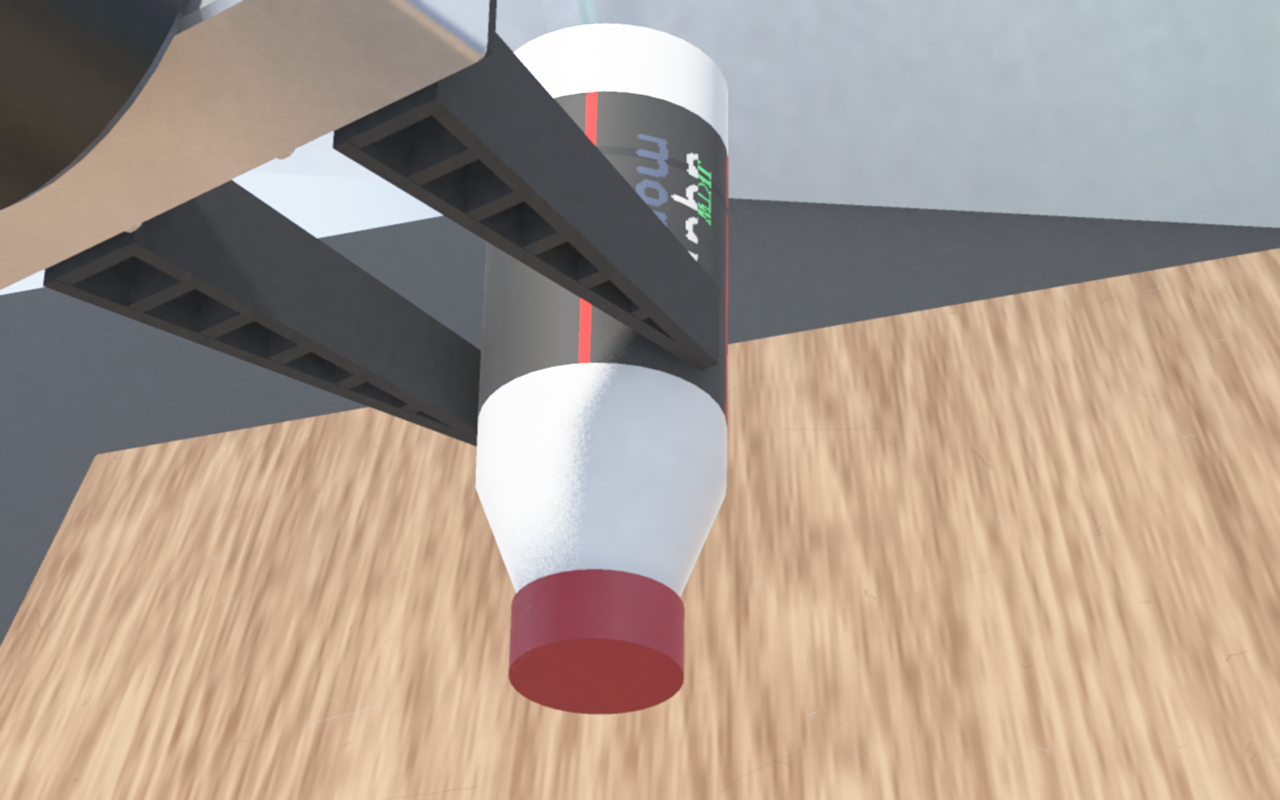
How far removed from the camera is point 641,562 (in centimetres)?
57.2

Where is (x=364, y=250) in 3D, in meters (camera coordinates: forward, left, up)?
(4.734, 0.387, 0.210)

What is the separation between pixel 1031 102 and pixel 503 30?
90.3cm

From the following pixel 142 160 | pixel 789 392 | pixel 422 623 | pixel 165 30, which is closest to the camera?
pixel 165 30

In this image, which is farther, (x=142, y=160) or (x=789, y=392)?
(x=789, y=392)

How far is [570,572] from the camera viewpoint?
0.568 metres

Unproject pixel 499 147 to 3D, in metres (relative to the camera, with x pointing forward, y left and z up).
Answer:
(0.528, 0.022, 0.040)

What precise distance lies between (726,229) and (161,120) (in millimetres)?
137

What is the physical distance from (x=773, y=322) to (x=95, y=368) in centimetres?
95.4

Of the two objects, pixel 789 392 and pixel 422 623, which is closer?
pixel 422 623

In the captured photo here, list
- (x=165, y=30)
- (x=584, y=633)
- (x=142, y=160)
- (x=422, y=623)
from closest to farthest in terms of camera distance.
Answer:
(x=165, y=30) → (x=142, y=160) → (x=584, y=633) → (x=422, y=623)

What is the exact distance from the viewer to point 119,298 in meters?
0.566

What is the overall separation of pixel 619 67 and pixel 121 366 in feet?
12.732

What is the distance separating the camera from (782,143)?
4529mm

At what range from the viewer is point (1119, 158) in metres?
4.173

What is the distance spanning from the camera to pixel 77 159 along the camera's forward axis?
0.490 m

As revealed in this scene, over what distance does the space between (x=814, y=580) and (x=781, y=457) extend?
0.119 metres

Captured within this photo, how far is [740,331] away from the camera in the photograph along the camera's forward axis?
407.7 centimetres

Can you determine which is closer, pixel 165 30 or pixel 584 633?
pixel 165 30

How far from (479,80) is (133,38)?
6.5 cm

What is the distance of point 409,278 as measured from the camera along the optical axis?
456.0cm

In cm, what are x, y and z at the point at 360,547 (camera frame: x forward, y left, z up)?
(121.1, 10.1, -5.3)

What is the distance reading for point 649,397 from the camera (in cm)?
57.8
